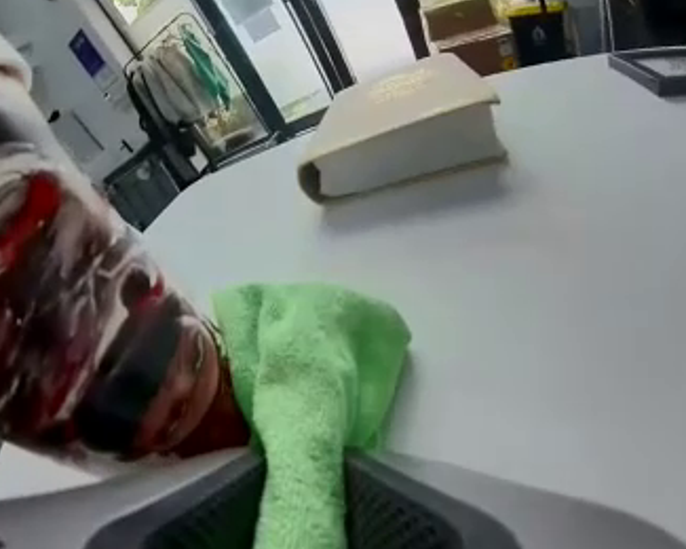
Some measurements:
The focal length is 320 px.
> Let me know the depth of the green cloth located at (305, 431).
It's roughly 9 cm from the lens.
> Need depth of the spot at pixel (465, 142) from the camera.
22 cm, roughly.
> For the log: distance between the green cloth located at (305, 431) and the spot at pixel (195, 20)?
approx 341 cm
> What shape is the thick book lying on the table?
It is a rectangular block.
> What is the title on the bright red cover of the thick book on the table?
The book's cover isn't bright red; it is a pale beige or tan colour.
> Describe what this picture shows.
A gripper holds a light green cloth over a white table with a thick beige book on it, beside a shiny multicoloured object, with a clothes rack and glass doors in the background.
